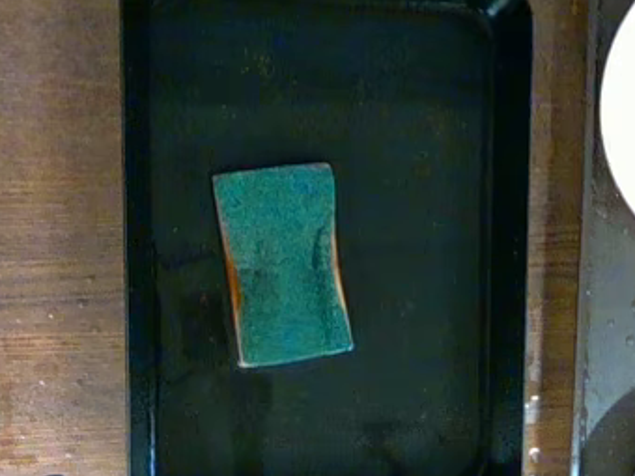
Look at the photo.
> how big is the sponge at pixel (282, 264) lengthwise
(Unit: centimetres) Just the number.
9.3
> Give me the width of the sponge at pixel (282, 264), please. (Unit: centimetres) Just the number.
5.3
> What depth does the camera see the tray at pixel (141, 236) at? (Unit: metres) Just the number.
0.294
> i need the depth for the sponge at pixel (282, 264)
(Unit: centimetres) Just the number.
28.7
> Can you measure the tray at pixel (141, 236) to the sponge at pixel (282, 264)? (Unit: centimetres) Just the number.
7.2
